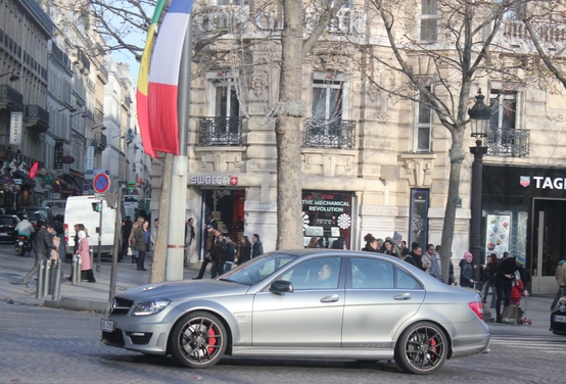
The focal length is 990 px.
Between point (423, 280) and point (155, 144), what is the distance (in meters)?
6.10

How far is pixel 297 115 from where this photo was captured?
19.3m

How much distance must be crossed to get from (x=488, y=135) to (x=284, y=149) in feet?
43.7

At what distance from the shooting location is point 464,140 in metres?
30.6

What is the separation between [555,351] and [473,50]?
48.1 feet

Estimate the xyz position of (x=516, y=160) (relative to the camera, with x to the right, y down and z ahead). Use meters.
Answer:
(7.36, -0.98, 31.15)

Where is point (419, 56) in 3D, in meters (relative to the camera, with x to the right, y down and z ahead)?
(4.21, -4.17, 30.52)

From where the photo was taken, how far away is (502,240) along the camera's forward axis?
103 ft

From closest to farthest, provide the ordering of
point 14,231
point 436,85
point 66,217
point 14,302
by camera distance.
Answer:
point 14,302
point 436,85
point 66,217
point 14,231

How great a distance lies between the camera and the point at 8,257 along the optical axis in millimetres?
37805

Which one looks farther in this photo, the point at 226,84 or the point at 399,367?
the point at 226,84

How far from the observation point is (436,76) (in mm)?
27995

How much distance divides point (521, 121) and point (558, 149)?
155 centimetres

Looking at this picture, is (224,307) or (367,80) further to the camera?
(367,80)

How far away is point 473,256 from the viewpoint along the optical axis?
23.2m

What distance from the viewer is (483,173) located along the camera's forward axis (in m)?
30.8

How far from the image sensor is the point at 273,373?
11132 millimetres

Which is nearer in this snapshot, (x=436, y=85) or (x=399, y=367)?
(x=399, y=367)

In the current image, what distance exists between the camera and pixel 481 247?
102 ft

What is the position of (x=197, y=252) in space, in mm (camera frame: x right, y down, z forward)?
(-2784, 1984, 32278)

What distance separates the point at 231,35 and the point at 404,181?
7.16 meters

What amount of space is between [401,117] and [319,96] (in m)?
2.68

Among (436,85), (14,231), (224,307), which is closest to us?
(224,307)
